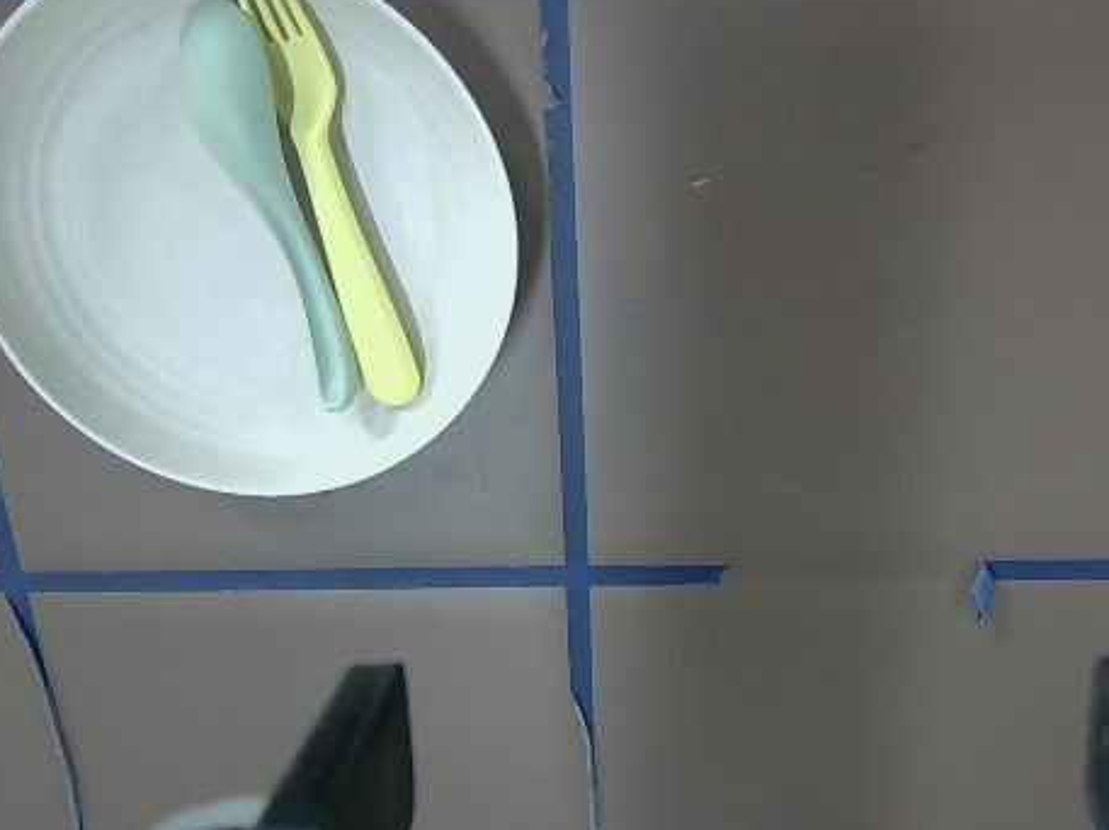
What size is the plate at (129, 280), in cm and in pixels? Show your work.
Real size ≈ 20.0 cm
Edges: (22, 6), (444, 428)
Size in pixels = √((444 − 22)² + (428 − 6)²) = 597 px
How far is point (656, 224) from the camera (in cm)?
42.5
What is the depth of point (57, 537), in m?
0.474
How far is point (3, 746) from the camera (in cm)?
51.1
